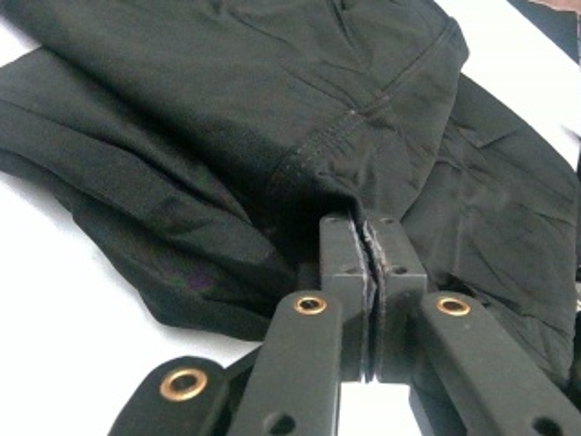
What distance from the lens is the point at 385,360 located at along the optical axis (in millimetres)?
79

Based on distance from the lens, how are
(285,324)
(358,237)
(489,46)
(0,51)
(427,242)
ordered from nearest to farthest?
(285,324)
(358,237)
(0,51)
(427,242)
(489,46)

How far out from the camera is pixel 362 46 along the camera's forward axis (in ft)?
0.652

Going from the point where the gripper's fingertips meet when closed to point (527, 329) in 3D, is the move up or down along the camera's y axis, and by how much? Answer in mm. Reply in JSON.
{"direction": "down", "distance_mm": 37}

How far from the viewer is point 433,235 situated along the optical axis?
157mm

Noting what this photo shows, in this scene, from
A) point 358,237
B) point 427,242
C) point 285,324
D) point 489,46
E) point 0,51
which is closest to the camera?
point 285,324

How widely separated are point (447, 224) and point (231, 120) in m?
0.106

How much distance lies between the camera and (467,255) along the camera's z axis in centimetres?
16.0

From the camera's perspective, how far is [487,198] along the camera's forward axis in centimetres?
18.4

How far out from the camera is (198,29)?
15.6cm

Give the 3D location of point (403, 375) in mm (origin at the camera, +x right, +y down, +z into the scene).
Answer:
(23, 32, 79)

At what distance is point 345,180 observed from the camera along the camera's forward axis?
4.99 inches

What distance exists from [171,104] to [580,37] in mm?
422

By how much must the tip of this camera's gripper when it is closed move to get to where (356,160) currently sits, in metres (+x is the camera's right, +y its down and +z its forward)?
(0.006, -0.028, 0.031)

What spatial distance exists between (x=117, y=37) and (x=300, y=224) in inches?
3.01

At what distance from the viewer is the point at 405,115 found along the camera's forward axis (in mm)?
185

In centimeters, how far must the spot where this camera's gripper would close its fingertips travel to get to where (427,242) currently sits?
5.3

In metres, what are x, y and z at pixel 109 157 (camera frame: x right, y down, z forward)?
(-0.043, -0.014, 0.097)

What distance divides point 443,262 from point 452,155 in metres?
0.067

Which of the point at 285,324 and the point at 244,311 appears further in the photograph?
the point at 244,311

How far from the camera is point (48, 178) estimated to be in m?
0.094

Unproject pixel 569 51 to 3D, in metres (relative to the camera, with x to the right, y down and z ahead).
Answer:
(0.260, -0.155, 0.345)

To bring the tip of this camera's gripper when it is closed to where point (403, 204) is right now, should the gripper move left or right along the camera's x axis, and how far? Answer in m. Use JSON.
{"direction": "right", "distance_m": 0.028}

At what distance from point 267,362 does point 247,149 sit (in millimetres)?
60

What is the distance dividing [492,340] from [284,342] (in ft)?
0.106

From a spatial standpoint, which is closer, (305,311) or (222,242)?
(305,311)

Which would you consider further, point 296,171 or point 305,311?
point 296,171
